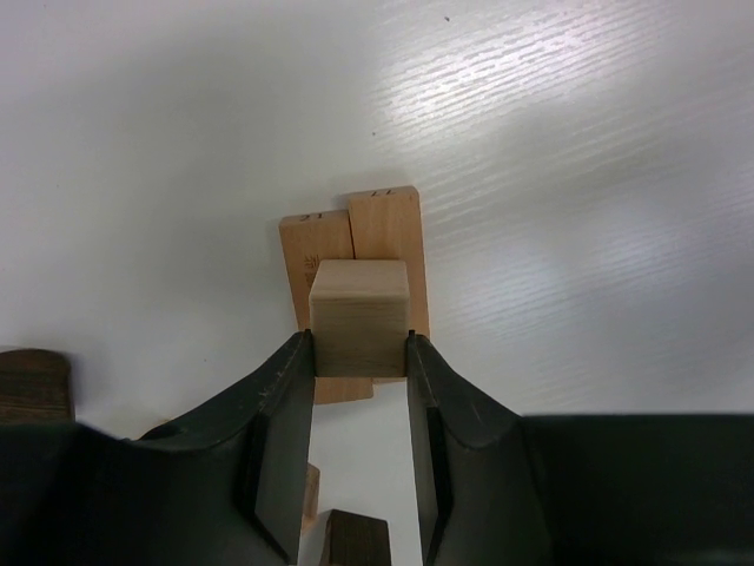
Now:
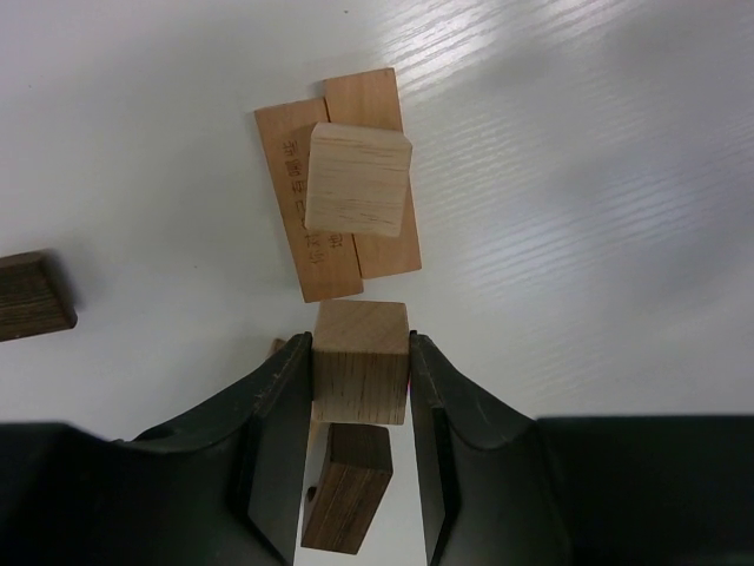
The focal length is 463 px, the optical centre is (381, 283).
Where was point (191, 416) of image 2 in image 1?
on the gripper
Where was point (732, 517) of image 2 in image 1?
on the gripper
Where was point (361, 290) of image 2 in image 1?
[371, 394]
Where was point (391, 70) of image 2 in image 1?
[416, 194]
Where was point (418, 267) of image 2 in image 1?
hidden
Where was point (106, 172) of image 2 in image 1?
[124, 270]
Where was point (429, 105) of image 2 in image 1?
[449, 222]
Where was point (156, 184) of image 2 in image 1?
[173, 283]
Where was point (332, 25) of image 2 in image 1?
[360, 146]
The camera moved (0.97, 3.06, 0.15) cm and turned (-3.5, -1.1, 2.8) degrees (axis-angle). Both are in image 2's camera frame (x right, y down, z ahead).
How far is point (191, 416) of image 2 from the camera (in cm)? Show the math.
Match in image 1: it moves with the camera, so can't triangulate
Depth by eye ≈ 8.1 cm
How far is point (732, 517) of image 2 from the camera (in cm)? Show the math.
Match in image 1: it moves with the camera, so can't triangulate
Depth by eye ≈ 3.0 cm
